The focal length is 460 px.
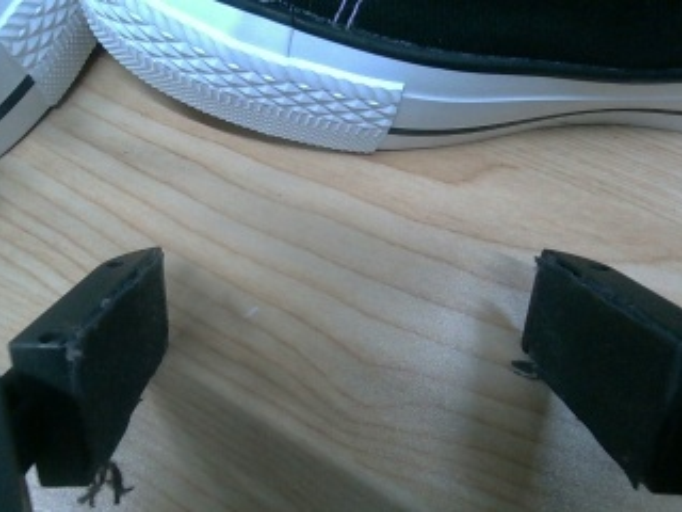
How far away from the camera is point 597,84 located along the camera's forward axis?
0.109 metres

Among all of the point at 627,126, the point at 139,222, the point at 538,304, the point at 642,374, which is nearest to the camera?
the point at 642,374

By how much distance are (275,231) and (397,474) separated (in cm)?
6.1

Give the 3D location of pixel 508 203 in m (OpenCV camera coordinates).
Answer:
(0.043, -0.014, 0.124)

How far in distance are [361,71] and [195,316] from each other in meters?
0.066

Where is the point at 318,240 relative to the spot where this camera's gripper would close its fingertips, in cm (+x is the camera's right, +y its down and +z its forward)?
(-0.4, -1.0, 0.2)

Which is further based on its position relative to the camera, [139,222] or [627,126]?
[627,126]

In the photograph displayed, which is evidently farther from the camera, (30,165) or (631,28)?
(30,165)

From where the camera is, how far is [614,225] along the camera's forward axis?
4.85 inches

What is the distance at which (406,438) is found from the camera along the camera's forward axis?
0.314ft

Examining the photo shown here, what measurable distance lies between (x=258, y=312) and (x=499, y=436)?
5.7 centimetres

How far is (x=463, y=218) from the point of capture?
0.121 metres

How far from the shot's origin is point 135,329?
74 mm

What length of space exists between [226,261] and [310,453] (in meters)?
0.047

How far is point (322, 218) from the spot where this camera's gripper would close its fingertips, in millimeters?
17

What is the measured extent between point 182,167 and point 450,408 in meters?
0.090

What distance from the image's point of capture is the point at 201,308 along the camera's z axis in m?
0.105

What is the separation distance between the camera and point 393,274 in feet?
0.369

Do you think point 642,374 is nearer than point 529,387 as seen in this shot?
Yes

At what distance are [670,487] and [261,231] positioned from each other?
3.50 inches

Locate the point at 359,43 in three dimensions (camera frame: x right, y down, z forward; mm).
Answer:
(4, -44, 97)

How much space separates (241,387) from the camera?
0.097 meters

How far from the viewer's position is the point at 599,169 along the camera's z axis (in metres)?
0.131

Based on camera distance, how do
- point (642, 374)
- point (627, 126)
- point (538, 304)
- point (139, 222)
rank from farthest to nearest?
point (627, 126) > point (139, 222) > point (538, 304) > point (642, 374)

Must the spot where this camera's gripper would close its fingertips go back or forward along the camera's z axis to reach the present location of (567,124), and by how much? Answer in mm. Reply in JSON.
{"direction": "forward", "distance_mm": 24}

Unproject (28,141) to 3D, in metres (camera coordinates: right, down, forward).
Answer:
(-0.088, -0.032, 0.123)

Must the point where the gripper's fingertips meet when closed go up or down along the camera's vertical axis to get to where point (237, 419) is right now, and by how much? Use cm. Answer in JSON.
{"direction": "down", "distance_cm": 2.7}
